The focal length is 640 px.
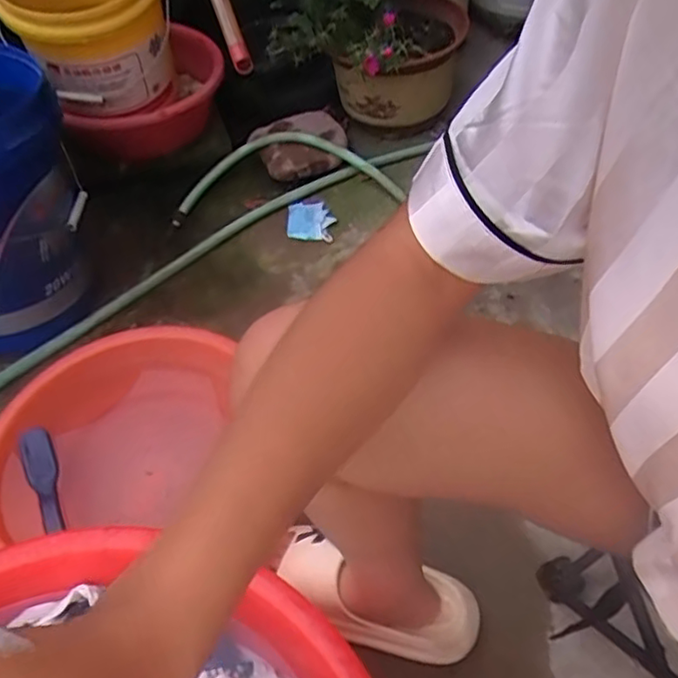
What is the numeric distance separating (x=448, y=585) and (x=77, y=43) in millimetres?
952

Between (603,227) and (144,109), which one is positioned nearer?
(603,227)

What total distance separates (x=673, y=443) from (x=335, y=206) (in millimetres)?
921

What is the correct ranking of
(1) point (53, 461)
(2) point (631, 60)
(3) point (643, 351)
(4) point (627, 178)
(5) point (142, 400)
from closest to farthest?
(2) point (631, 60) < (4) point (627, 178) < (3) point (643, 351) < (1) point (53, 461) < (5) point (142, 400)

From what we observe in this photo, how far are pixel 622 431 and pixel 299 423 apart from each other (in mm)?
184

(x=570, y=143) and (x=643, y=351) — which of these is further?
(x=643, y=351)

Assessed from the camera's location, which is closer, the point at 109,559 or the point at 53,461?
the point at 109,559

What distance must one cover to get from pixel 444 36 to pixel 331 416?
3.977 ft

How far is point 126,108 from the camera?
1109 mm

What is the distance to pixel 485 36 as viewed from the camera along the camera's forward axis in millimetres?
1485

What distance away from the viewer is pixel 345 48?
1.13 meters

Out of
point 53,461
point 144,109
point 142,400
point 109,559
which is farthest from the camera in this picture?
point 144,109

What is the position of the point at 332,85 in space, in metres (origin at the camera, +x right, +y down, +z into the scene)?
(-0.013, -0.521, 1.307)

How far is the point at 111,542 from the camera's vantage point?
61.2 cm

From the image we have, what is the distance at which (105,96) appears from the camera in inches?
42.53

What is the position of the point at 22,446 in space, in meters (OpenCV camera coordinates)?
(-0.395, 0.134, 0.792)

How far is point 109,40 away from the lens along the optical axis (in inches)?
39.01

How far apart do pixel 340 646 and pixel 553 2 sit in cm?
47.9

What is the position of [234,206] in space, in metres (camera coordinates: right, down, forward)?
(-0.196, -0.249, 1.196)

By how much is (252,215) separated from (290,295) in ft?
0.65

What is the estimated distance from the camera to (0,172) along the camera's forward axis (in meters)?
0.82

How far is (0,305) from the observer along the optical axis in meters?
0.94

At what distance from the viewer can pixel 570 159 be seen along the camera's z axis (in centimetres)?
26.1
